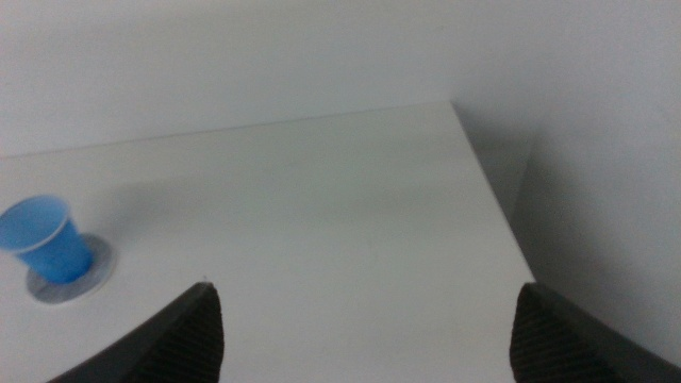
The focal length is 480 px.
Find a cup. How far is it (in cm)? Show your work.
Pixel: (45, 239)
Opposite edges: (21, 201), (61, 283)
Size in the image = √((61 − 21)² + (283 − 201)²) = 91 px
Physical size ≈ 9.2 cm
Distance from the camera = focal length × physical size / size in the image = 480 × 9.2 / 91 = 48.5 cm
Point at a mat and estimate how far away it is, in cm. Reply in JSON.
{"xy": [99, 266], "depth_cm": 52.4}
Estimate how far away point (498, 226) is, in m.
0.532
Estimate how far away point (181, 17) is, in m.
0.537
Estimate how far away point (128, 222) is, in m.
0.571
